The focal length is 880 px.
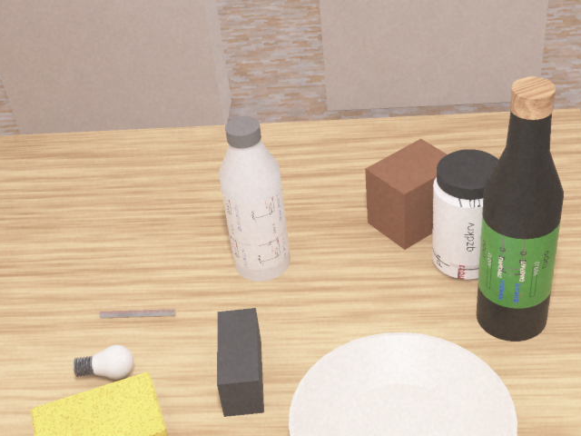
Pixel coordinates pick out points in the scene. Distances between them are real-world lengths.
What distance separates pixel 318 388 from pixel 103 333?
0.706 ft

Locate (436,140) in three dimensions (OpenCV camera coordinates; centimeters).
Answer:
(16.2, -8.6, 98.5)

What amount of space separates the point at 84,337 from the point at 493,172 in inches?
15.34

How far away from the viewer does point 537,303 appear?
72.6 centimetres

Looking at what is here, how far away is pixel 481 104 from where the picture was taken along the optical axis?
2360 millimetres

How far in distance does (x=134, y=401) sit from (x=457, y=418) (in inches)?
10.03

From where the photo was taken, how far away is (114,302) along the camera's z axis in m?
0.83

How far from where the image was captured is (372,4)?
2.19 meters

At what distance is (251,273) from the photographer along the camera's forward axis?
2.729 ft

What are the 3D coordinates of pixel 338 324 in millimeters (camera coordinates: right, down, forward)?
(42, 94, 784)

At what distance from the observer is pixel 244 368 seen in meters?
0.70

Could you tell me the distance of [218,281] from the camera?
841mm

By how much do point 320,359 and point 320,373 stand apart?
0.01 metres

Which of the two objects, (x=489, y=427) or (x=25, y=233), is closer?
(x=489, y=427)

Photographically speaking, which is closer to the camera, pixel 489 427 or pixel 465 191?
pixel 489 427

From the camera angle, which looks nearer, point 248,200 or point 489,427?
point 489,427

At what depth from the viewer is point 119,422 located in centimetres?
68.9
